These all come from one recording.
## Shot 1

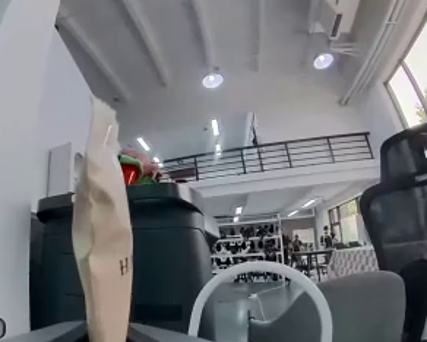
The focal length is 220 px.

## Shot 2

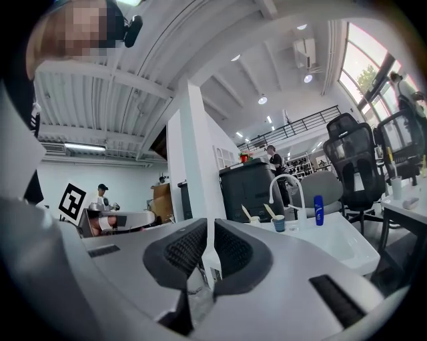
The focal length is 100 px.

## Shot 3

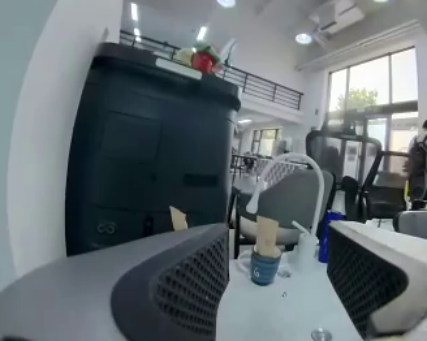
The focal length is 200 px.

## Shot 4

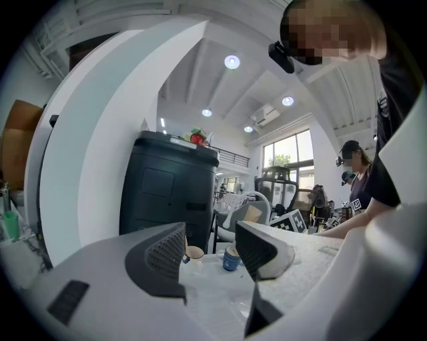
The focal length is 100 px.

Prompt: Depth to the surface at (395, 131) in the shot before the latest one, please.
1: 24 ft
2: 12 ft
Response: 2

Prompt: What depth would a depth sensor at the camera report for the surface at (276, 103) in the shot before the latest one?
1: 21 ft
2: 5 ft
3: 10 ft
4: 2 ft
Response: 1

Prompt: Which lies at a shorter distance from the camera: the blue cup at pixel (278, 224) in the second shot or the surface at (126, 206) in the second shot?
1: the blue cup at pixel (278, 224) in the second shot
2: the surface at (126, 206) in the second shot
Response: 1

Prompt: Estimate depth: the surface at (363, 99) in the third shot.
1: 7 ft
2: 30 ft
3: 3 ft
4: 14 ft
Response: 4

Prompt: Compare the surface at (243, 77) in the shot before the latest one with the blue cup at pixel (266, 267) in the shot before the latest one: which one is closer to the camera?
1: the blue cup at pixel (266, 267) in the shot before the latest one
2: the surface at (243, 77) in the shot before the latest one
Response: 1

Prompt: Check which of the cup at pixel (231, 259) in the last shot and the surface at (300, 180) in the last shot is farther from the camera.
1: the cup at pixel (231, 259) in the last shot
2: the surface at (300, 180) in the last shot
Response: 2

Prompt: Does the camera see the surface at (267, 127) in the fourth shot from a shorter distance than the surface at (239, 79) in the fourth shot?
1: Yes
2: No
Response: 2

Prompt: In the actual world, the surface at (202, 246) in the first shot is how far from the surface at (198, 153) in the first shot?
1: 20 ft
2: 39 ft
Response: 1

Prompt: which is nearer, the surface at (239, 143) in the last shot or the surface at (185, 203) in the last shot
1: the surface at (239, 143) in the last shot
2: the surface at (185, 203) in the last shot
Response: 2

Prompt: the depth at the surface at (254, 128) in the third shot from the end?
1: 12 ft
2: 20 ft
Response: 2

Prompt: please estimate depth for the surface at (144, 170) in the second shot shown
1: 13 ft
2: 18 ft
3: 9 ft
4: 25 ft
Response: 1

